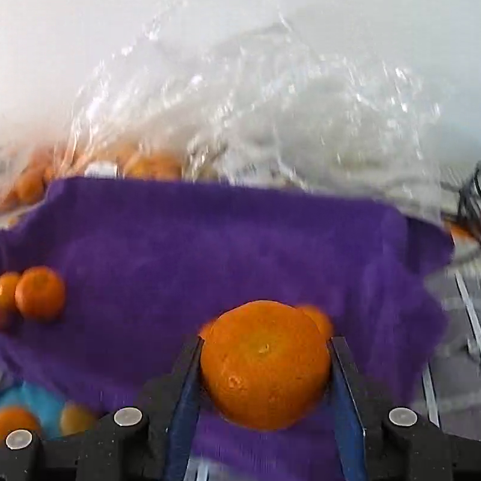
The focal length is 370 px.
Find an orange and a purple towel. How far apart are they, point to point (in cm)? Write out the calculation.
Orange: at (266, 368), depth: about 9.3 cm
Purple towel: at (153, 259), depth: about 29.9 cm
Gap in the image plane: about 9.7 cm
Depth gap = 29.9 - 9.3 = 20.6 cm
Distance = sqrt(gap in the image plane^2 + depth gap^2) = sqrt(9.7^2 + 20.6^2) = 22.8 cm
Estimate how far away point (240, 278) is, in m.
0.28
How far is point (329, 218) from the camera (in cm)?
29.9
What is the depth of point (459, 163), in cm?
43.0
